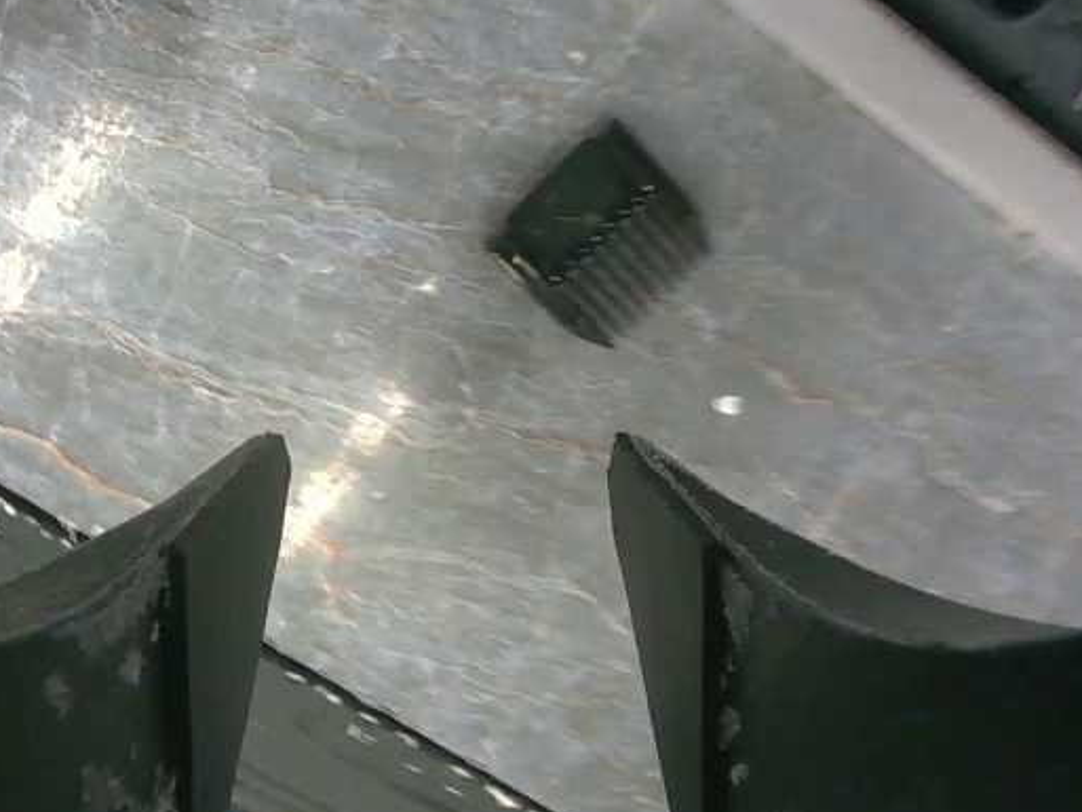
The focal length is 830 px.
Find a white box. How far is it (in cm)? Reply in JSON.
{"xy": [884, 64], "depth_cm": 22.5}
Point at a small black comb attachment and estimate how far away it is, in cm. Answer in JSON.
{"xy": [602, 233], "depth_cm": 22.6}
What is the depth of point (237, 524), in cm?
11.8
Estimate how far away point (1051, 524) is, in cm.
27.2
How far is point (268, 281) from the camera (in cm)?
23.0
